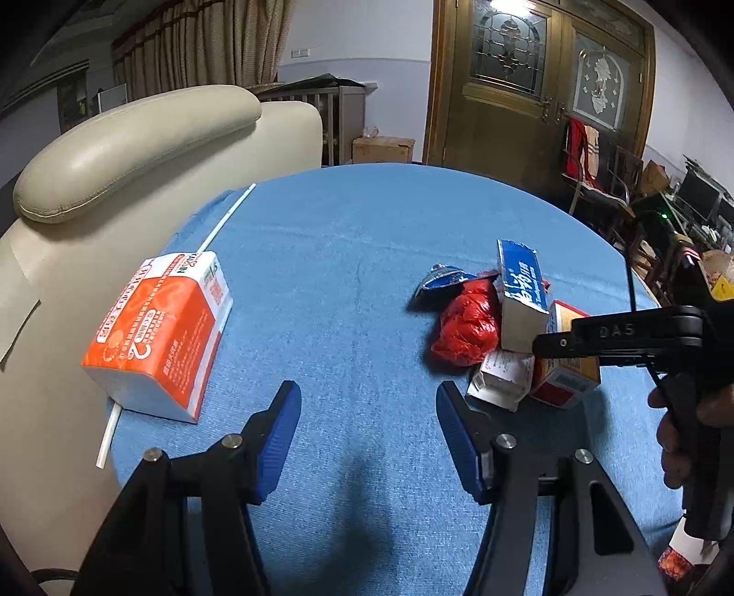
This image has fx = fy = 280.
Camera-to-blue table at (367, 257) range (cm)? A rough figure will do. 32 cm
Pixel (563, 173) — depth (cm)? A rough figure will do. 179 cm
Give me the direct distance from the blue table at (367, 257) to pixel (461, 433). Measure in cm. A rough figure will do. 26 cm
Is pixel (135, 223) less than 20 cm from the camera? no
Relative to the camera, is pixel (166, 208) farther off than pixel (461, 433)? yes
In terms of depth, which comes first from the camera: pixel (341, 278) or pixel (152, 383)? pixel (152, 383)
